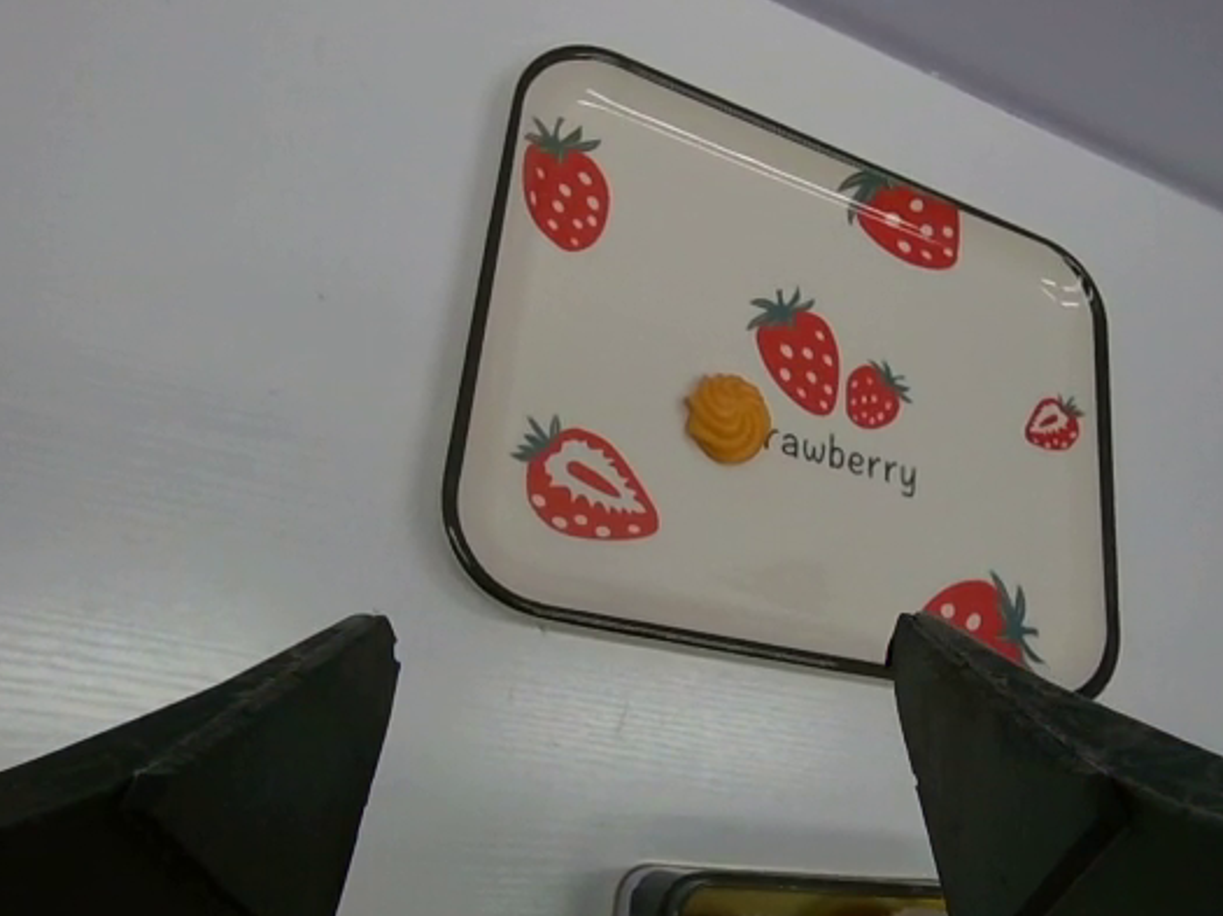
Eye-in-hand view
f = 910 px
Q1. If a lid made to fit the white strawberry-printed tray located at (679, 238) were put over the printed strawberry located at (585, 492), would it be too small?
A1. no

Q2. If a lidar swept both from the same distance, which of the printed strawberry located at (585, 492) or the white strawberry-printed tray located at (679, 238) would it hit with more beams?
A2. the white strawberry-printed tray

